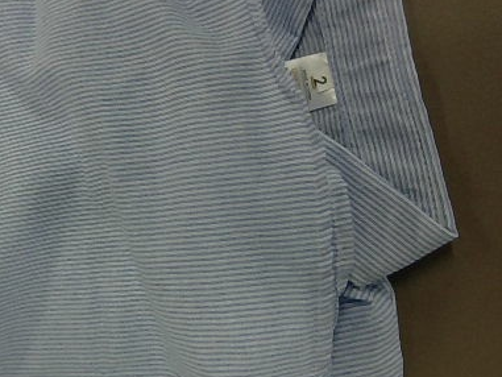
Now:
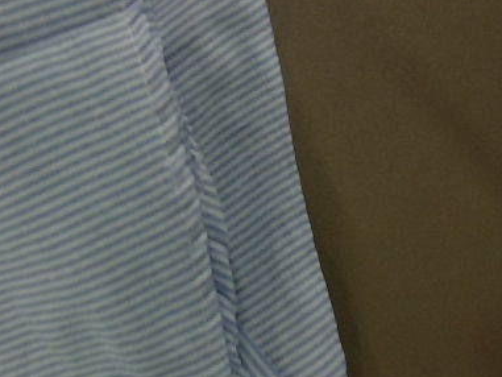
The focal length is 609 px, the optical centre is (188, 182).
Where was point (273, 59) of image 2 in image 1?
out of view
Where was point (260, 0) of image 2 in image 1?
[399, 373]
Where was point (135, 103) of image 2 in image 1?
out of view
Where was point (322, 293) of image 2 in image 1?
out of view
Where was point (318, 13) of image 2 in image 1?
out of view
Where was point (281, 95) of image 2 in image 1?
out of view
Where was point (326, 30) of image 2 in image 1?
out of view
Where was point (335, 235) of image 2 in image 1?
out of view
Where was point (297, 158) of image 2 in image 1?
out of view
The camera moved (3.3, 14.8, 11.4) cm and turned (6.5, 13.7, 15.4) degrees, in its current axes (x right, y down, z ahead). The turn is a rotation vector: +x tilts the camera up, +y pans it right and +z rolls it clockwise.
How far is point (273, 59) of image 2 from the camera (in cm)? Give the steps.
Same point in image 1: out of view, so can't triangulate
Estimated depth ≈ 16.7 cm
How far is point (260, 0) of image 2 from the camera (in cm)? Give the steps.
Same point in image 1: (399, 373)
Lens distortion: small
Without the rotation = (399, 373) rotated by (-6.5, -13.7, -15.4) degrees = (302, 394)
Disparity in y = 394 − 0 = 394 px
Pixels from centre = 394 − 182 = 212 px
Depth = (focal length × move down − pixels from centre × move ahead) / disparity = (609 × 14.8 − 212 × 11.4) / 394 = (9013.2 − 2416.8) / 394 = 6596.4 / 394 = 16.7 cm
